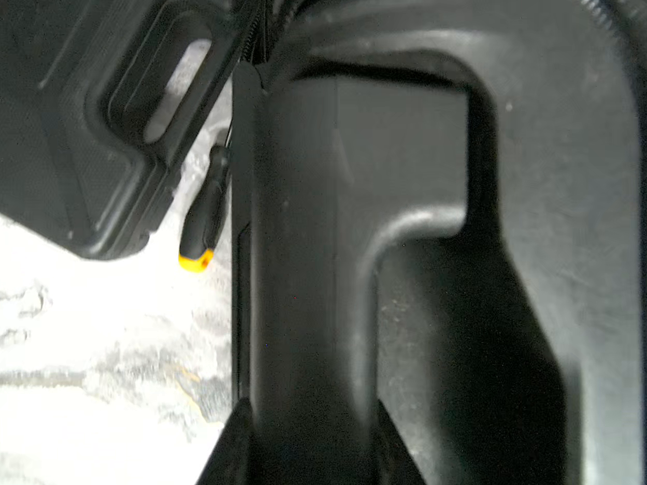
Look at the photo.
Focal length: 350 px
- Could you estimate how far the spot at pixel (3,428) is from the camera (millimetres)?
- The camera is separated from the spot at pixel (3,428) by 251 mm.
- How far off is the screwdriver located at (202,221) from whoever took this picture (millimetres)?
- From where the picture was taken, the screwdriver located at (202,221) is about 241 mm away.
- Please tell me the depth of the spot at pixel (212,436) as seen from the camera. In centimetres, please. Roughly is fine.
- The estimated depth of the spot at pixel (212,436) from the camera is 26 cm.
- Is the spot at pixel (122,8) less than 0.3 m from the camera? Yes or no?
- yes
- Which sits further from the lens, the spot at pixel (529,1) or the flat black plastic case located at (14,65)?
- Of the flat black plastic case located at (14,65) and the spot at pixel (529,1), the more distant from the viewpoint is the flat black plastic case located at (14,65).
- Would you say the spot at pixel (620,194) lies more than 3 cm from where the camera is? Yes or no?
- yes
